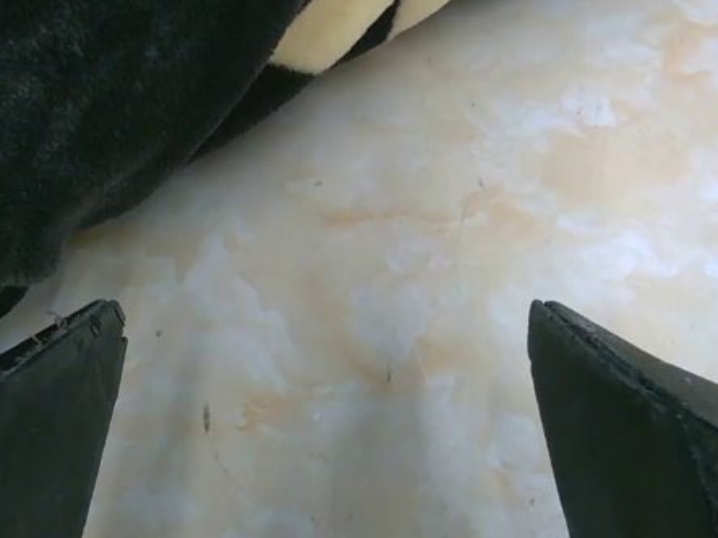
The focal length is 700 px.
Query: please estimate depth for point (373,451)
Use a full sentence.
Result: Point (373,451) lies at roughly 8.0in from the camera.
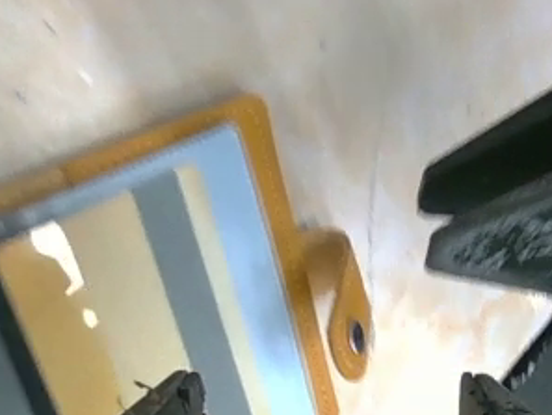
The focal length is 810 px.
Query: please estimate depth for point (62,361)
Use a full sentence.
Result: Point (62,361) lies at roughly 7.3in from the camera.
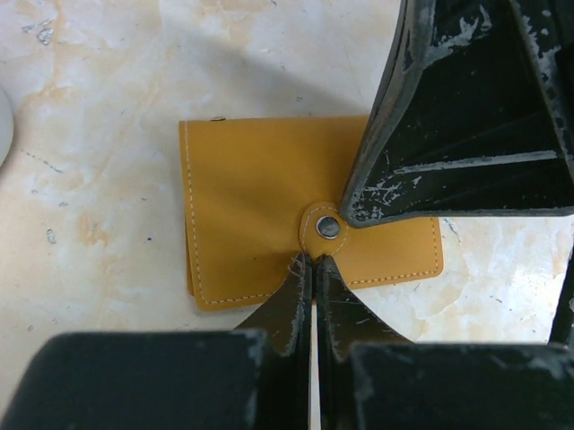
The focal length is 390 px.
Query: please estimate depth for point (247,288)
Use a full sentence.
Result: Point (247,288) lies at roughly 5.9in from the camera.
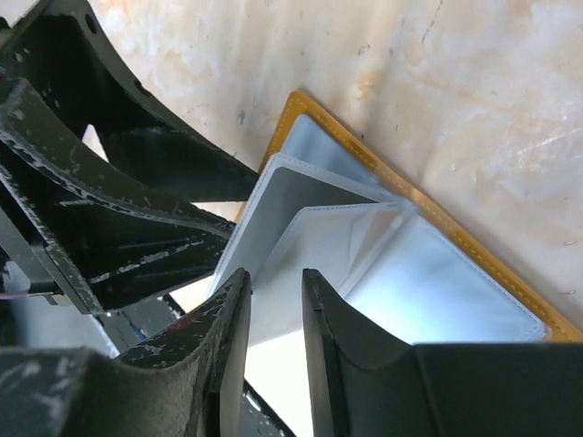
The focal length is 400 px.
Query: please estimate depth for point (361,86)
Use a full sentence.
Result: Point (361,86) lies at roughly 6.8in from the camera.
